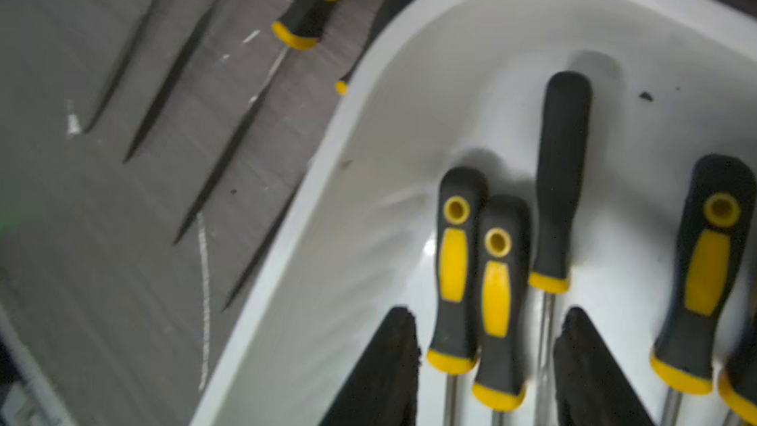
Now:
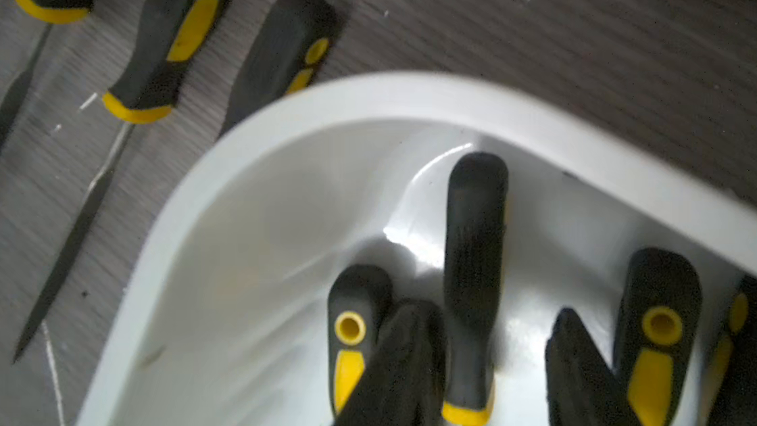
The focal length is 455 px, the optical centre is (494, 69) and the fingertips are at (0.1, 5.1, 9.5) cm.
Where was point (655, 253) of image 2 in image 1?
[718, 158]
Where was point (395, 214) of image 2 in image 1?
[493, 129]
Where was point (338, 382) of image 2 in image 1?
[444, 255]
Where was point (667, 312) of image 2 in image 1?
[727, 198]
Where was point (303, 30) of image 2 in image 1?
out of view
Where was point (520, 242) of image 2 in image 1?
[597, 160]
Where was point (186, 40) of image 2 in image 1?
out of view
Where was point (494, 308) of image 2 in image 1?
[576, 201]
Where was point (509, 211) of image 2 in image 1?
[592, 124]
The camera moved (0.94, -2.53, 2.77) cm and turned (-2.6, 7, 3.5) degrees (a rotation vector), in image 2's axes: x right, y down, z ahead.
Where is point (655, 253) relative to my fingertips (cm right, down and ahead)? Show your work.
Match in image 1: (718, 158)
Lens distortion: small
Without the rotation = (718, 158) rotated by (2.6, -7, -3.5) degrees = (655, 121)
Parallax in y = 121 - 253 = -132 px
Pixels from centre = 121 - 69 = 52 px
Depth = (focal length · move down - pixels from centre · move ahead) / parallax = (455 · (-2.53) - 52 · 2.77) / (-132) = (-1151.15 - 144.04) / (-132) = -1295.19 / (-132) = 9.8 cm
Right of the camera ≈ 3.5 cm
Down from the camera ≈ 3.7 cm
Offset = (right, down, depth) - fingertips = (3.5, 3.7, 9.8) - (0.1, 5.1, 9.5) = (3.4, -1.4, 0.3) cm
Between the fingers? maybe
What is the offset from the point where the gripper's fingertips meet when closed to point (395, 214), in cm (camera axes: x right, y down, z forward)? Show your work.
Match in image 1: (493, 129)
Lens distortion: small
Without the rotation = (493, 129) rotated by (2.6, -7, -3.5) degrees = (440, 110)
Parallax in y = 110 - 214 = -104 px
Pixels from centre = 110 - 69 = 41 px
Depth = (focal length · move down - pixels from centre · move ahead) / parallax = (455 · (-2.53) - 41 · 2.77) / (-104) = (-1151.15 - 113.57) / (-104) = -1264.72 / (-104) = 12.2 cm
Right of the camera ≈ -2.6 cm
Down from the camera ≈ 3.6 cm
Offset = (right, down, depth) - fingertips = (-2.6, 3.6, 12.2) - (0.1, 5.1, 9.5) = (-2.7, -1.5, 2.7) cm
Between the fingers? no
